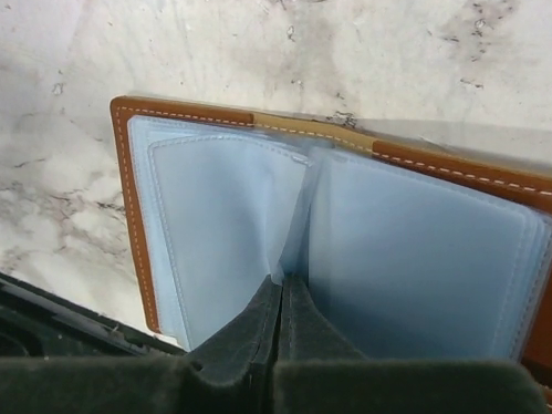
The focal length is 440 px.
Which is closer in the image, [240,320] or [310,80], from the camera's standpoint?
[240,320]

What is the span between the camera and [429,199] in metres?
0.103

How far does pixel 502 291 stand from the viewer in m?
0.097

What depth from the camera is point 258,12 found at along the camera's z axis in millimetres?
123

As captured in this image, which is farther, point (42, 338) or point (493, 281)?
point (42, 338)

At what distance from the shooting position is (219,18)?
0.130m

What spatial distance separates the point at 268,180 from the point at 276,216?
11 millimetres

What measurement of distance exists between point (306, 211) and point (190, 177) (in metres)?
0.044

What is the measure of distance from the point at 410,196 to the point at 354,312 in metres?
0.039

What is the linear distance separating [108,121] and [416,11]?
0.391 ft

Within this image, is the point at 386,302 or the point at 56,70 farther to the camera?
the point at 56,70

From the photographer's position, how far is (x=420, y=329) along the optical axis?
0.112m

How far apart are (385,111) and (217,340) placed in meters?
0.072

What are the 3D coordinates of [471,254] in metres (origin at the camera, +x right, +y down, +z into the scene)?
(0.046, 0.011, 0.099)

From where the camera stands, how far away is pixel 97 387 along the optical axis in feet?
0.107

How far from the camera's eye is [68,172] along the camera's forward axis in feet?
0.644

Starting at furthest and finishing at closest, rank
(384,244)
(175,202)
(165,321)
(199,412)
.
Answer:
(165,321) → (175,202) → (384,244) → (199,412)

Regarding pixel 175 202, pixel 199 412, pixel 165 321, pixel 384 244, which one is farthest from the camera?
pixel 165 321

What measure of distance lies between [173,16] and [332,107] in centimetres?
5.9

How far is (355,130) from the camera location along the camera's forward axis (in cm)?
12.1

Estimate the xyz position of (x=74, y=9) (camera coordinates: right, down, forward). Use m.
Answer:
(-0.070, -0.069, 0.158)

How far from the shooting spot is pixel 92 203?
0.196m

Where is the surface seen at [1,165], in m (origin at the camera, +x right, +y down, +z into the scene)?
(-0.135, -0.020, 0.222)
